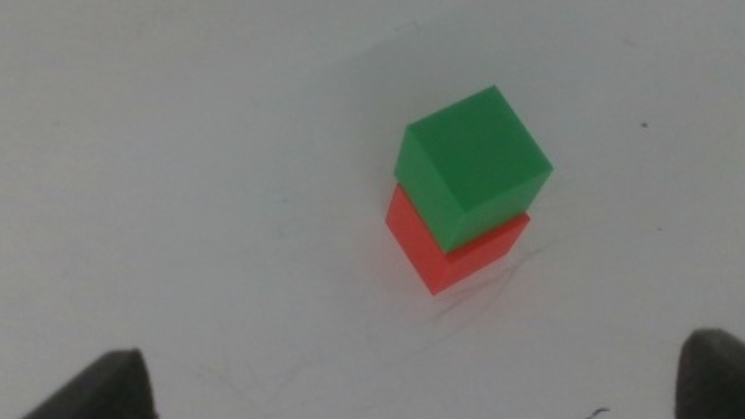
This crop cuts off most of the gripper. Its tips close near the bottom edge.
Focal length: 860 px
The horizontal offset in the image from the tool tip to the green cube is 3.1 cm to the right.
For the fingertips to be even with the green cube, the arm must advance 25.7 cm.
